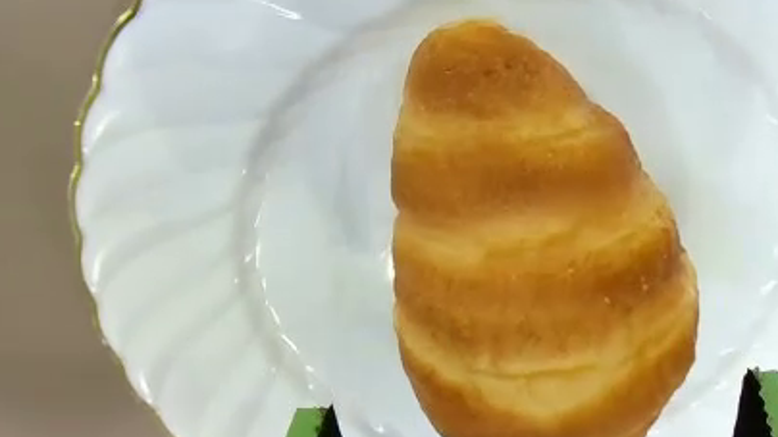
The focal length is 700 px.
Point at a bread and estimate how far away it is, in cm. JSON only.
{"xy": [540, 260], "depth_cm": 13.0}
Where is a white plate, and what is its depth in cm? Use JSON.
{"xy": [176, 166], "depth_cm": 14.5}
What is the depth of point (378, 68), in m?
0.142
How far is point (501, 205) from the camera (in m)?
0.127
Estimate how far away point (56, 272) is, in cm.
17.1
